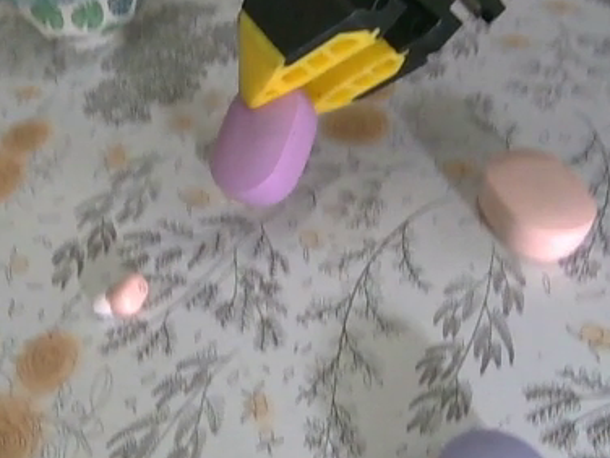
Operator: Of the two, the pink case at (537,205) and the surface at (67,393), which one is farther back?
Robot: The pink case at (537,205) is deeper.
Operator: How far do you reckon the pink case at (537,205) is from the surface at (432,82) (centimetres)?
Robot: I'd say 14.0 cm.
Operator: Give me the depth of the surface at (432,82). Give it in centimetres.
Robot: The camera is 41.6 cm from the surface at (432,82).
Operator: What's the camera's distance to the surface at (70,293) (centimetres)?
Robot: Its depth is about 29.7 cm.
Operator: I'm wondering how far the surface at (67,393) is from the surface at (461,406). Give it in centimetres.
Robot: They're about 16.4 cm apart.
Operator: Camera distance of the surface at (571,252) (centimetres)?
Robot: About 30.9 cm from the camera.
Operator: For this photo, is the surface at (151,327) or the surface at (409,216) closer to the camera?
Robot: The closer one is the surface at (151,327).
